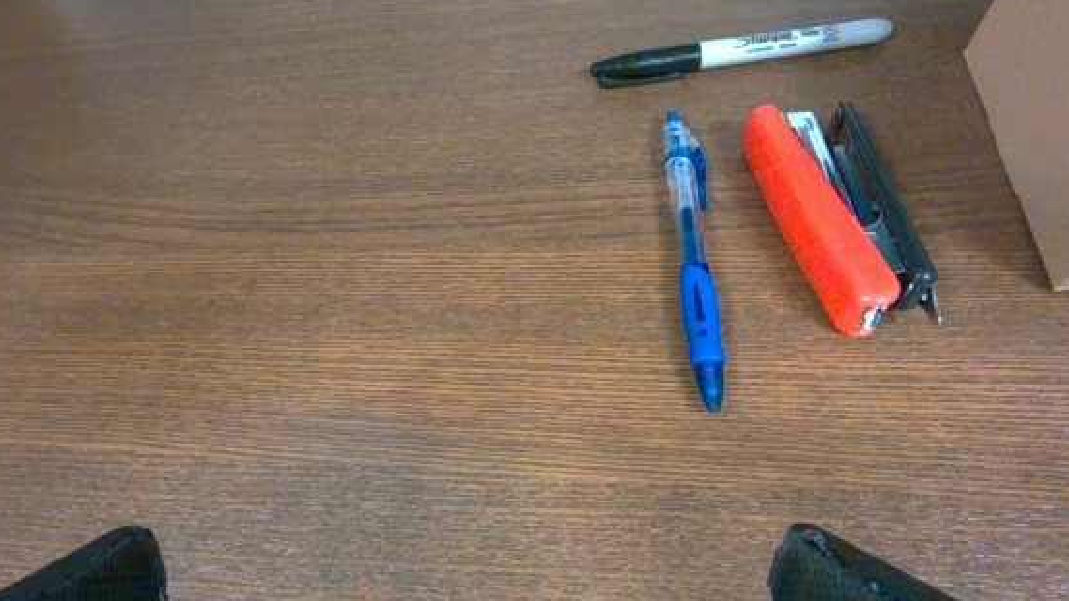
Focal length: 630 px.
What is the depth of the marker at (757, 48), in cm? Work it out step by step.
Actual span ≈ 13.6 cm
Endpoints: (595, 76), (892, 25)
Span in pixels = √((892 - 595)² + (76 - 25)²) = 301 px
Distance from the camera = focal length × actual span / span in pixels = 630 × 13.6 / 301 = 28.5 cm
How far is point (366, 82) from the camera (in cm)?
33.8
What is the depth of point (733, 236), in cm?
24.6
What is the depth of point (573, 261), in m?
0.25
